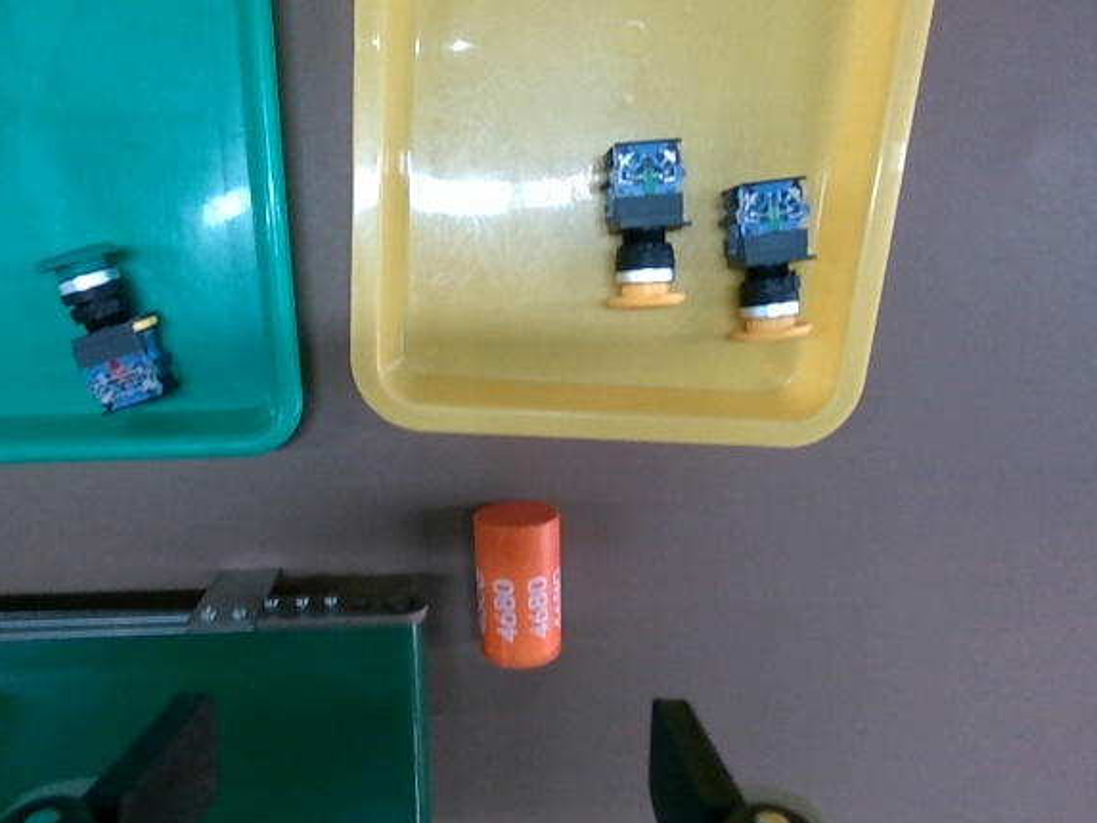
### What width must the gripper clear to close on the orange cylinder @ (515, 531)? Roughly is fine.
Approximately 4cm.

### How long is the orange cylinder @ (515, 531) in actual size? Roughly is fine.
9cm, roughly.

### Looking at this photo, what's the depth of the orange cylinder @ (515, 531)? Roughly is fine.
Roughly 38cm.

### Depth estimate for the yellow tray @ (498, 90), please. Roughly is fine.
Maybe 37cm.

